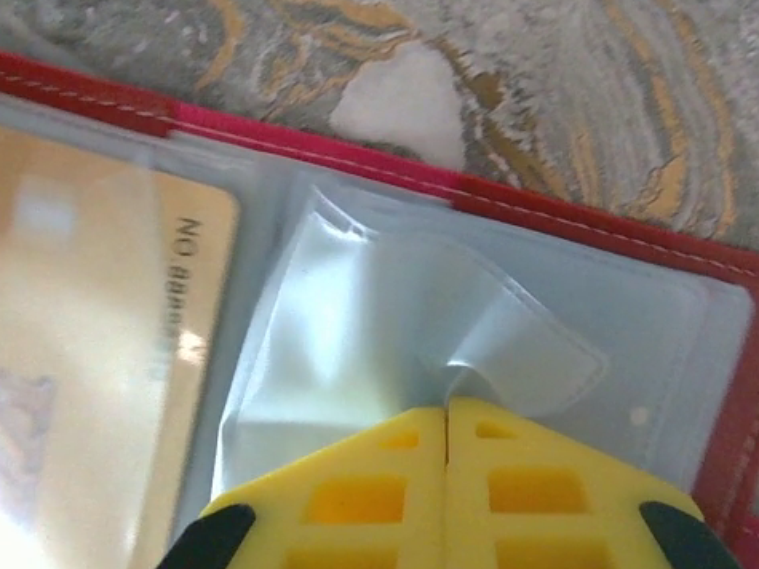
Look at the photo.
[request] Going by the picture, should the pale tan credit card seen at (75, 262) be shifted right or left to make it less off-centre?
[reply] right
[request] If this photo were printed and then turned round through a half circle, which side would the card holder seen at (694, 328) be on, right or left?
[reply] left
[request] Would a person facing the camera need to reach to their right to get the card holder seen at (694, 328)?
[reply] no
